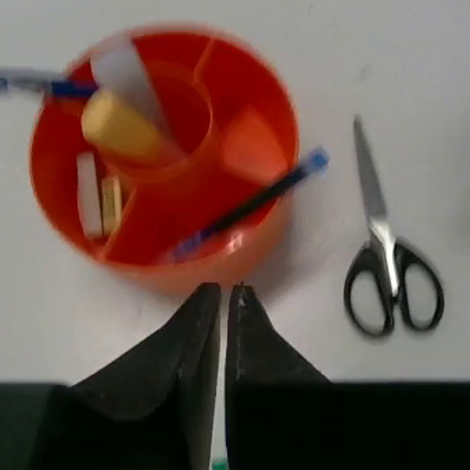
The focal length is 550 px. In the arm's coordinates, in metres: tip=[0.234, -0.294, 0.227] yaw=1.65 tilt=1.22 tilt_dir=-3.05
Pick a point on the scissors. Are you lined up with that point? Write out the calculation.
Scissors: at (386, 257)
Where the gripper would land if lowered straight down: (249, 370)
Gap right in the image ≈ 0.092 m
Gap up in the image ≈ 0.072 m
Image right, in the arm's axes = (cos(yaw), sin(yaw)) = (cos(1.65), sin(1.65)) = (-0.079, 0.997)
Image up, in the arm's axes = (-sin(yaw), cos(yaw)) = (-0.997, -0.079)
Move = gap right * image right + gap up * image up = 0.092 * (-0.079, 0.997) + 0.072 * (-0.997, -0.079) = (-0.079, 0.086) m
Target = tip + move = (0.234, -0.294) + (-0.079, 0.086) = (0.155, -0.208) m
Distance to move = sqrt((-0.079)^2 + 0.086^2) = 0.117 m
Lined up (within 0.02 m)? 0.117 >= 0.02, so no
